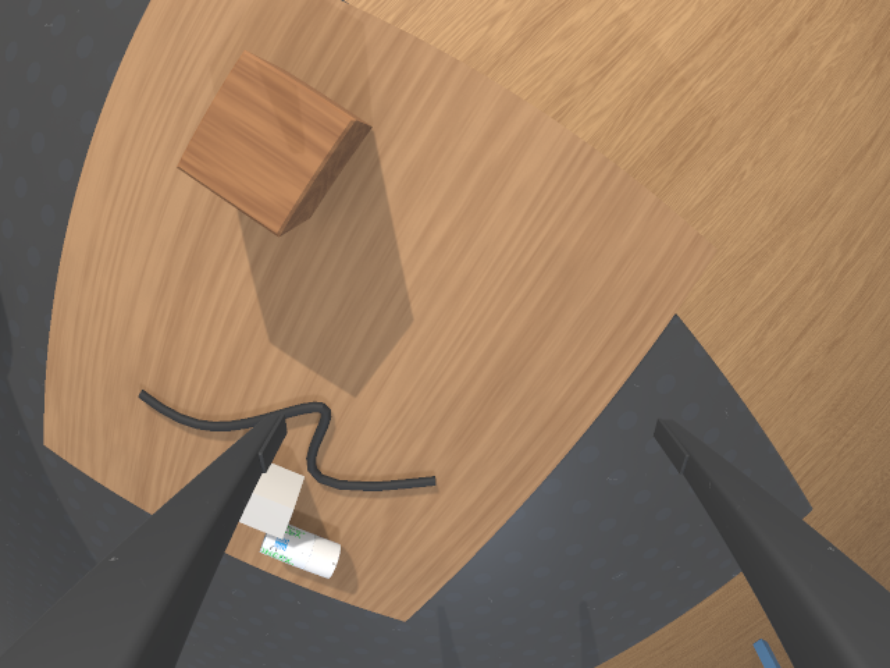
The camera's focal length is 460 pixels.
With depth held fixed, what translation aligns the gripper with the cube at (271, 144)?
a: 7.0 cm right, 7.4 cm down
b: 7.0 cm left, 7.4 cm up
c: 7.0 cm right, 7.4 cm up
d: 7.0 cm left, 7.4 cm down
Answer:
b: 7.0 cm left, 7.4 cm up
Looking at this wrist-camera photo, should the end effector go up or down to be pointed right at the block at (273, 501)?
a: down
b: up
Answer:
a: down
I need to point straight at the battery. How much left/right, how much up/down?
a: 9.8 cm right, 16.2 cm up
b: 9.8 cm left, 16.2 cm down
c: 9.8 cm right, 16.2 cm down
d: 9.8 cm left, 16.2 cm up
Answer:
b: 9.8 cm left, 16.2 cm down
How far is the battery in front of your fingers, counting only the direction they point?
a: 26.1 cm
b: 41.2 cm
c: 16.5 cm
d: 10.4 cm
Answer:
d: 10.4 cm
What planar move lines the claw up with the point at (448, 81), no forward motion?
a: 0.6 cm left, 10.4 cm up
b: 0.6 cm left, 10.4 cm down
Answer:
a: 0.6 cm left, 10.4 cm up
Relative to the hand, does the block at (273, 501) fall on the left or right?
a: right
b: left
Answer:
b: left
